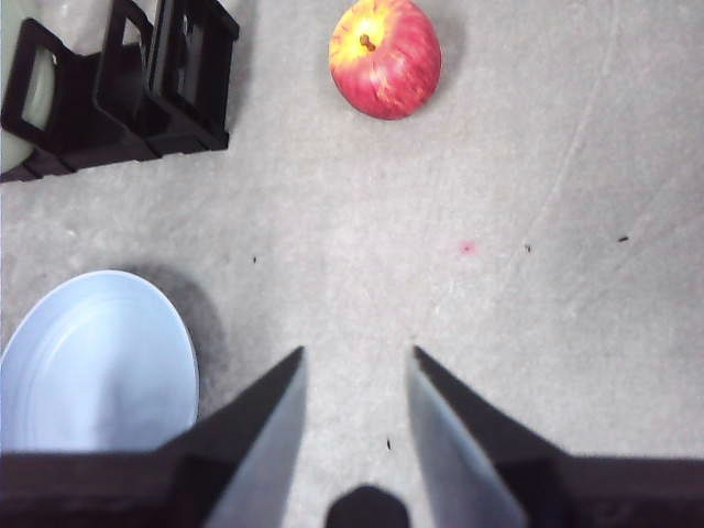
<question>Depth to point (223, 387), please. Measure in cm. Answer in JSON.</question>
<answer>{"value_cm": 36.6}</answer>
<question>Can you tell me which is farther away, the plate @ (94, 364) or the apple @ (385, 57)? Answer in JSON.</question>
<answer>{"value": "plate"}</answer>
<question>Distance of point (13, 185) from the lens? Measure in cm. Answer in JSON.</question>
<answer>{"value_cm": 50.3}</answer>
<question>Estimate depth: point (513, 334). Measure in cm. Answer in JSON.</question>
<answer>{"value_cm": 30.6}</answer>
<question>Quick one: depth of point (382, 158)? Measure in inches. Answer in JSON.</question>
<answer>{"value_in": 14.4}</answer>
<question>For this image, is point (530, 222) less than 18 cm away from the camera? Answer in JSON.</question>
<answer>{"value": false}</answer>
